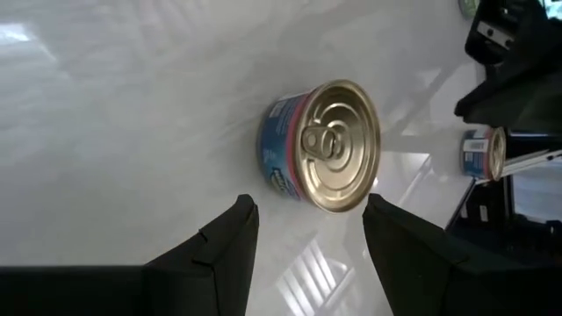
Query: What's the depth to the tin at pixel [319, 134] in metres? Leave out the unit.
Result: 0.169
Query: How wide does the tin at pixel [319, 134] measure in metres? Leave out the unit.
Result: 0.089
